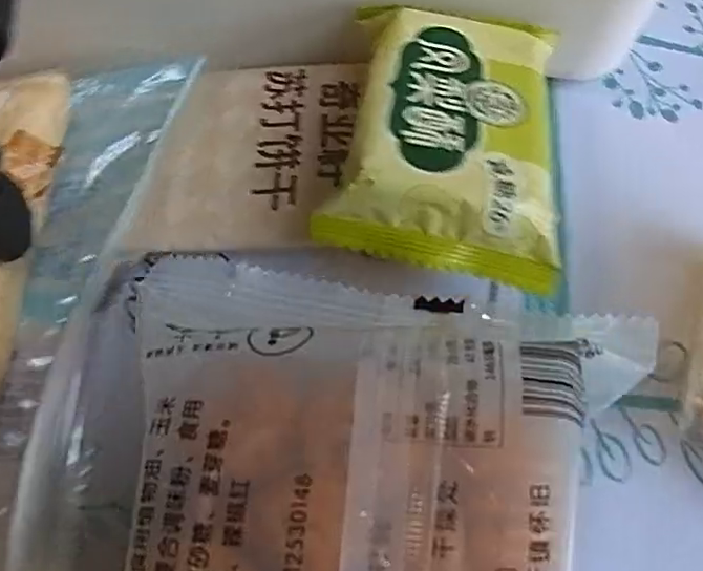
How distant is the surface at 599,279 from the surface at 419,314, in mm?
65 millimetres
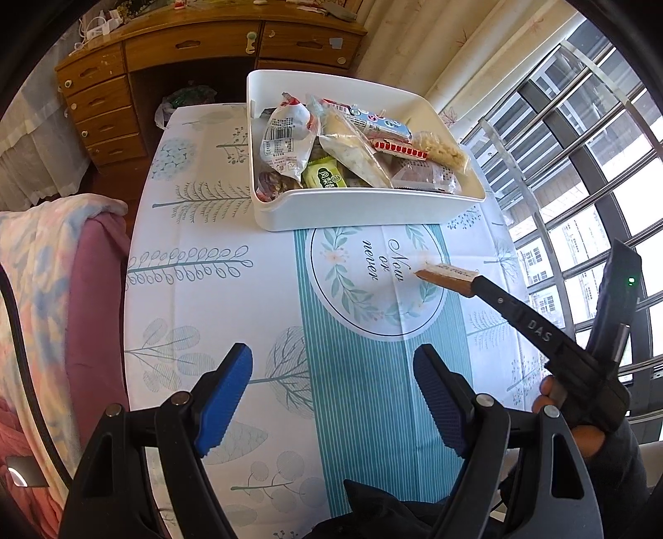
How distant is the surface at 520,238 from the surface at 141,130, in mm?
1382 millimetres
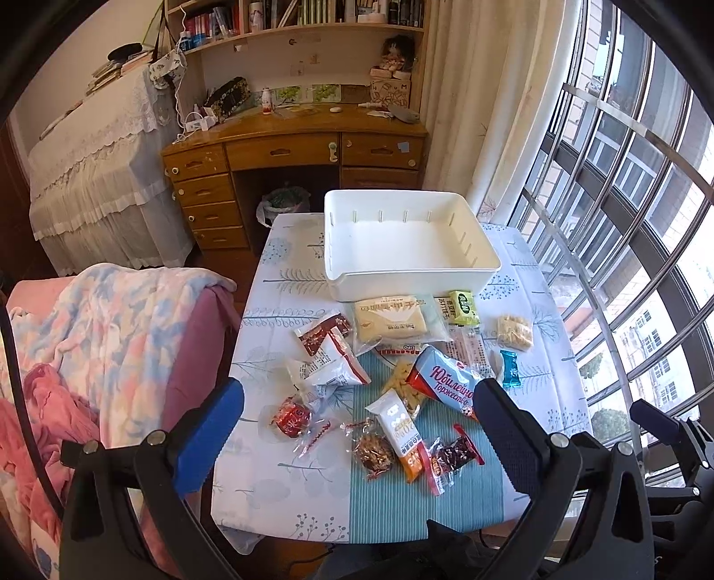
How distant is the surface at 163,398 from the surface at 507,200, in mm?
947 millimetres
